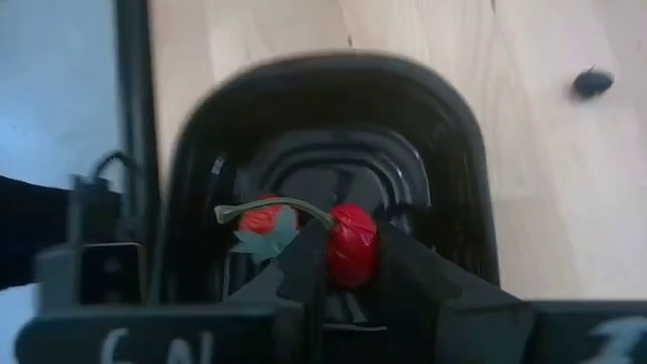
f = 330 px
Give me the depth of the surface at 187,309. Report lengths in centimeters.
3.4cm from the camera.

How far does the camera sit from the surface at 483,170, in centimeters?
Somewhere near 13.7cm.

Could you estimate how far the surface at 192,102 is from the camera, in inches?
Roughly 8.9in from the viewpoint.

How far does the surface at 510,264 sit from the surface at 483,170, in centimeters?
That's roughly 6.6cm.

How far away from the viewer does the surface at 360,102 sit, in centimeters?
About 17.1cm.

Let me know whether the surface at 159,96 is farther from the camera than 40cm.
no

